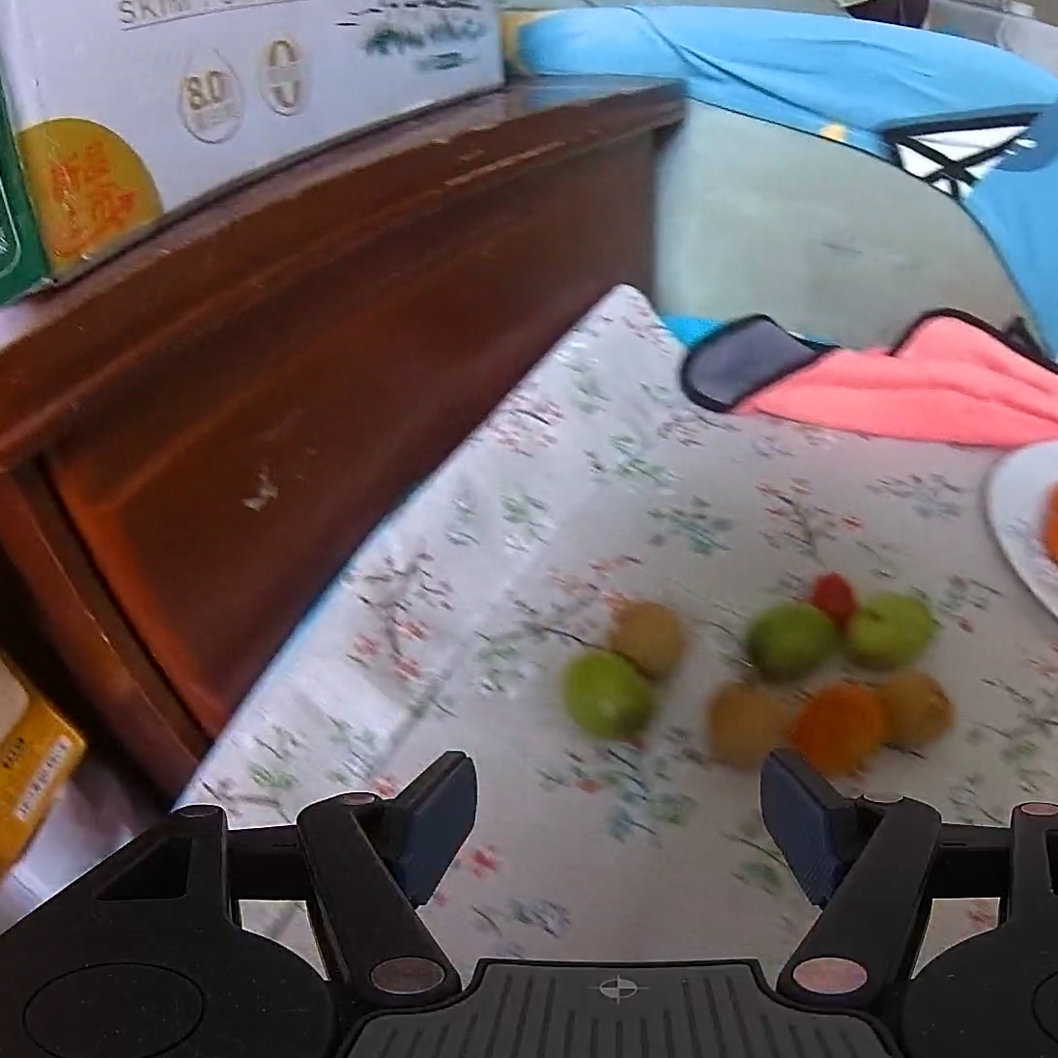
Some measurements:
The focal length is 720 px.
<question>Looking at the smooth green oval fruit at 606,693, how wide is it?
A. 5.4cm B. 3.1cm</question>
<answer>B.</answer>
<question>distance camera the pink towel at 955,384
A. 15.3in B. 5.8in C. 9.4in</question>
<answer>A.</answer>
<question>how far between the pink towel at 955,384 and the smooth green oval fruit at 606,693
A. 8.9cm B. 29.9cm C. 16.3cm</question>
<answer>B.</answer>
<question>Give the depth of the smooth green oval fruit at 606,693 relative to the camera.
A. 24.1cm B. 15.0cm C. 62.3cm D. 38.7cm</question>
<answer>A.</answer>
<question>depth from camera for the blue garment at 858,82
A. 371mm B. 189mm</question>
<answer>A.</answer>
